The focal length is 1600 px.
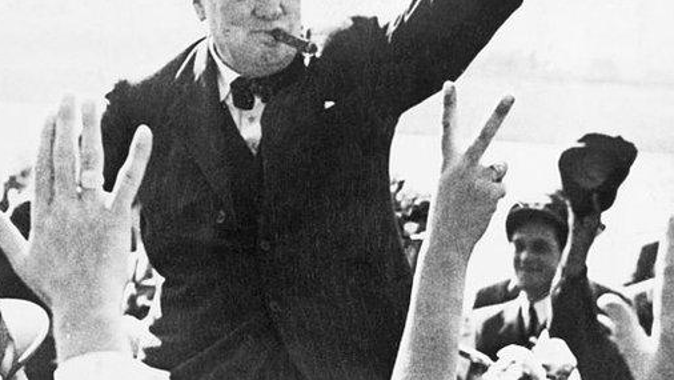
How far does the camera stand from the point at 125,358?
13.1 ft

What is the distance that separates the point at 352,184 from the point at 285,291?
0.32 meters

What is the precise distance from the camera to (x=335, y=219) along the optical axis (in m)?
4.02

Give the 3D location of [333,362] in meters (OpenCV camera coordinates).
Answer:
(-0.01, 0.43, 4.01)

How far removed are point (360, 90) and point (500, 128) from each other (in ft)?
1.20

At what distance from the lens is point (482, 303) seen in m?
4.02

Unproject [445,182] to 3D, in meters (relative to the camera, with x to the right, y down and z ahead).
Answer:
(0.27, -0.02, 3.96)

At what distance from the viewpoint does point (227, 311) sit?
4052mm

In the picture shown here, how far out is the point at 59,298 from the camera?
13.2 ft

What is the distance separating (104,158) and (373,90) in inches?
28.0

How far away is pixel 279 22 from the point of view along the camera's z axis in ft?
13.3

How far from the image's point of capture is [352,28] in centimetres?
405

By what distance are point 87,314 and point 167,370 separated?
0.81 ft

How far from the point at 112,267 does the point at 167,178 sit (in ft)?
0.88

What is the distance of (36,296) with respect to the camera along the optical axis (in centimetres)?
403

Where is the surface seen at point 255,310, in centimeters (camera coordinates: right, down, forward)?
(-21, 30, 405)

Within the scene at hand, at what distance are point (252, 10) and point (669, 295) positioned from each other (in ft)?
4.16

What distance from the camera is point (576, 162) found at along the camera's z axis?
4.04 metres
